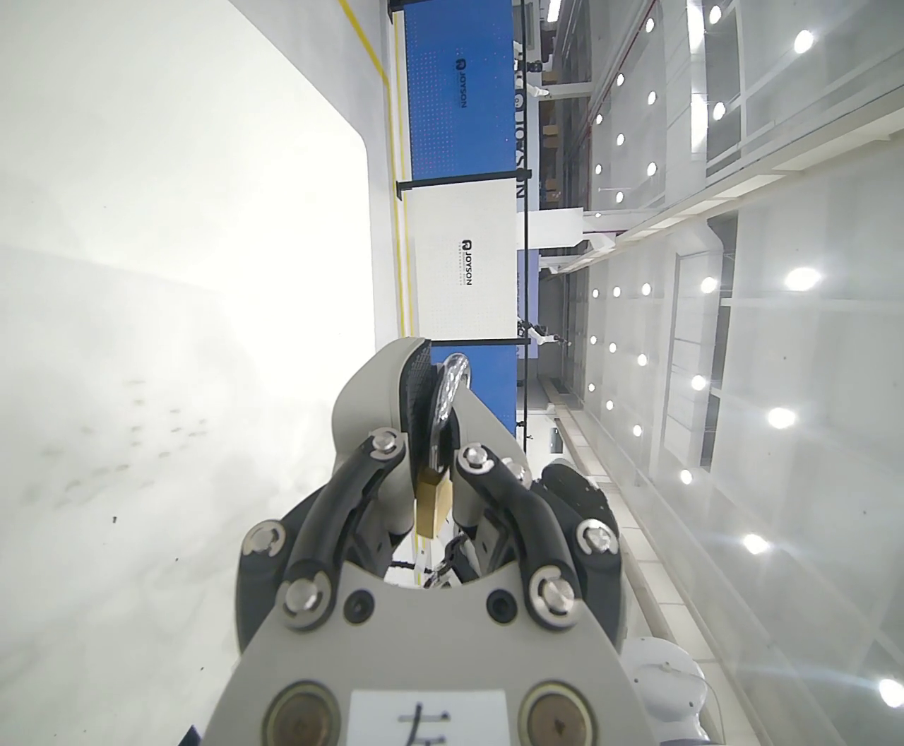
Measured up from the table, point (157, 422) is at 0.0 centimeters.
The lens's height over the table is 23.2 centimeters.
